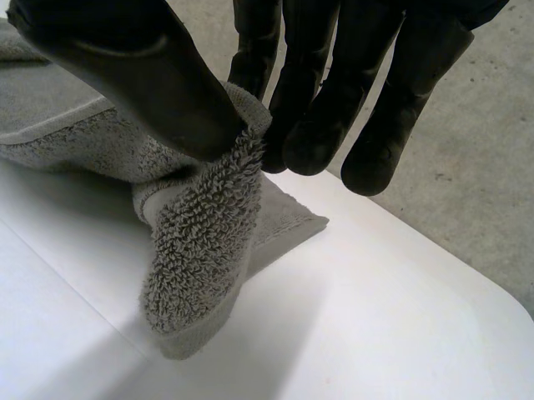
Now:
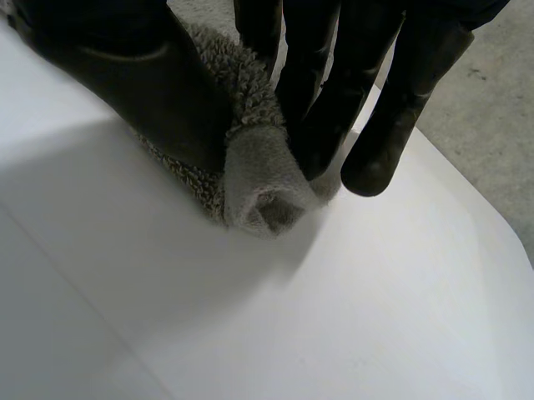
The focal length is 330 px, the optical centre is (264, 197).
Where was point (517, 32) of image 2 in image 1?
[463, 145]
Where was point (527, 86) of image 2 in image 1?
[485, 181]
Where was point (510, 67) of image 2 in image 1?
[466, 169]
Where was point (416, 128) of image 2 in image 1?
[407, 225]
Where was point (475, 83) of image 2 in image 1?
[444, 184]
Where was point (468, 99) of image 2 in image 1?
[442, 196]
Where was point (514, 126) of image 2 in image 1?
[486, 212]
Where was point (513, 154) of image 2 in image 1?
[493, 234]
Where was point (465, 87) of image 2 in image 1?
[437, 188]
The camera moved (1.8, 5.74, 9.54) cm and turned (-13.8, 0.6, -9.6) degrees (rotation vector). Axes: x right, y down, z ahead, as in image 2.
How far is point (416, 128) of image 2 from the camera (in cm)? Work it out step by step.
Match in image 1: (407, 225)
Lens distortion: small
Without the rotation = (407, 225) rotated by (13.8, -0.6, 9.6) degrees = (403, 169)
Shift in y = 169 - 128 = 41 px
Pixels from centre = 169 - 197 = -28 px
Depth = (focal length · move down - pixels from centre · move ahead) / shift = (330 · 5.74 - (-28) · 9.54) / 41 = (1894.2 - (-267.12)) / 41 = 2161.32 / 41 = 52.7 cm
